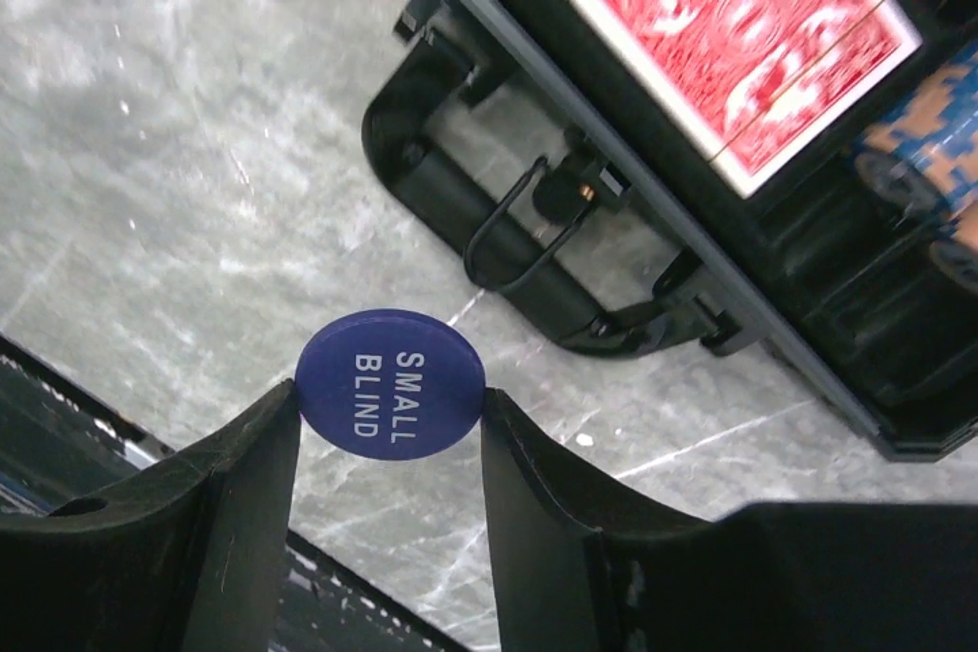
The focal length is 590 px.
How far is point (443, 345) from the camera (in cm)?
13.8
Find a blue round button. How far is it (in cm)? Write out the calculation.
Position in the image: (387, 376)
Endpoints: (296, 385), (484, 385)
Apparent size = 484 − 296 = 188 px
True size ≈ 4.6 cm
Distance = focal length × true size / apparent size = 590 × 4.6 / 188 = 14.4 cm
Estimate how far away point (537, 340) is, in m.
0.251
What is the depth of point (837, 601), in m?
0.030
